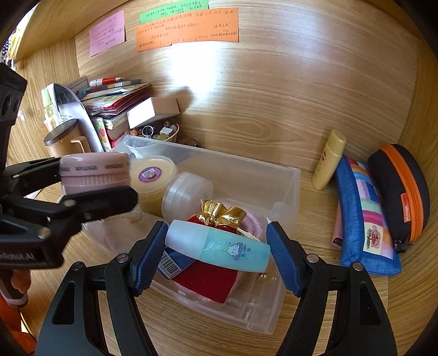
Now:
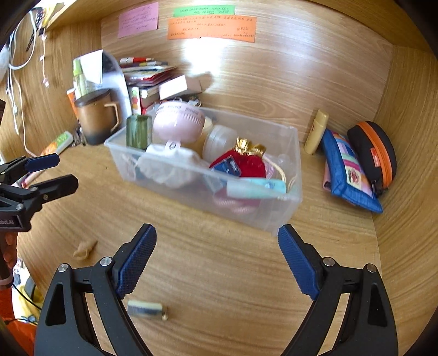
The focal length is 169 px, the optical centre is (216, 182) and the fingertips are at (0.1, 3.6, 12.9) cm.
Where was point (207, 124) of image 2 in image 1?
[168, 174]
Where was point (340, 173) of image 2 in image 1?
[356, 237]
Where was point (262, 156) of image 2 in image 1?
[238, 225]
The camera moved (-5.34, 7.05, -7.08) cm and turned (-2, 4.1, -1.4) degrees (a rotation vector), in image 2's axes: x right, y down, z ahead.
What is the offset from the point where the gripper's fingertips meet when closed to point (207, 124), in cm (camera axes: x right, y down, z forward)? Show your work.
In image 1: (168, 174)
Lens distortion: small
Without the rotation = (168, 174) rotated by (2, -4.1, 1.4) degrees = (155, 166)
Disparity in x = 155 - 207 = -52 px
Pixels from centre = 155 - 216 = -61 px
Depth = (focal length × move right - pixels from centre × move ahead) / disparity = (169 × (-5.34) - (-61) × (-7.08)) / (-52) = (-902.46 - 431.88) / (-52) = -1334.34 / (-52) = 25.7 cm
Right of the camera ≈ -1.3 cm
Down from the camera ≈ -9.1 cm
Offset = (right, down, depth) - fingertips = (-1.3, -9.1, 25.7) - (0.1, 3.6, 12.9) = (-1.4, -12.7, 12.8) cm
If I closed now, would that point be between the fingertips? no
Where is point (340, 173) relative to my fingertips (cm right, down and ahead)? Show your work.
In image 1: (356, 237)
Lens distortion: too large to triangulate
Estimated depth ≈ 21.2 cm
Right of the camera ≈ 19.4 cm
Down from the camera ≈ -1.3 cm
Offset = (right, down, depth) - fingertips = (19.4, -1.3, 21.2) - (0.1, 3.6, 12.9) = (19.3, -4.9, 8.3) cm
If I closed now, would that point be between the fingertips? no
